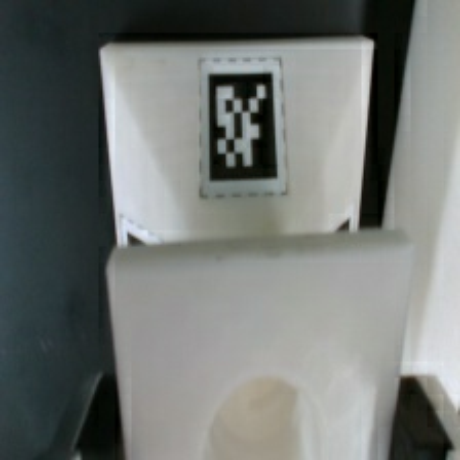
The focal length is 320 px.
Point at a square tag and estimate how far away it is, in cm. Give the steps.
Location: (243, 146)
Edges: (202, 128), (284, 128)
Size in pixels = 284 − 202 = 82 px
Actual size ≈ 2.7 cm
Distance from the camera = focal length × actual size / size in pixels = 320 × 2.7 / 82 = 10.5 cm
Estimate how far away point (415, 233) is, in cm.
10.7
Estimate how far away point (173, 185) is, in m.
0.105
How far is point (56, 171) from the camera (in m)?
0.114
